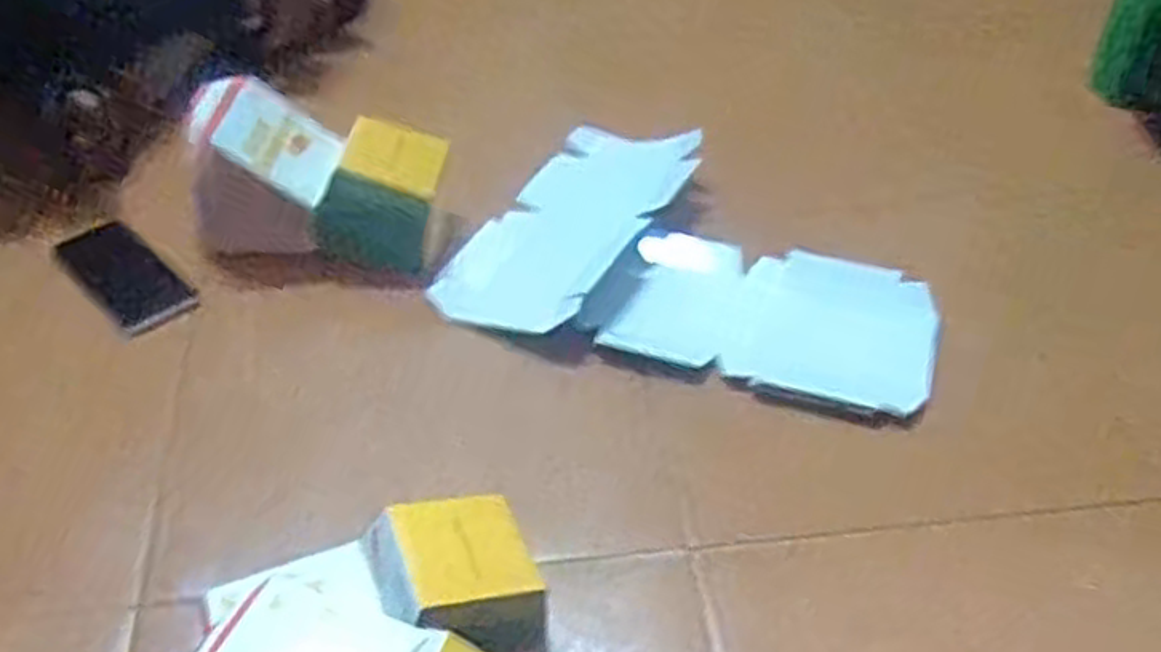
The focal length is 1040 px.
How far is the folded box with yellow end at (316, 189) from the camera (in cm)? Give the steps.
Edges: (190, 154), (448, 154)
Actual size ≈ 24.3 cm
Size in pixels = 448 - 190 = 258 px
Depth = focal length · actual size / size in pixels = 1040 · 24.3 / 258 = 98.0 cm
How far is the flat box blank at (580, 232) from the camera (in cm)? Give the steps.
Edges: (697, 129), (499, 333)
Actual size ≈ 27.8 cm
Size in pixels = √((697 - 499)² + (333 - 129)²) = 284 px
Depth = focal length · actual size / size in pixels = 1040 · 27.8 / 284 = 101.8 cm
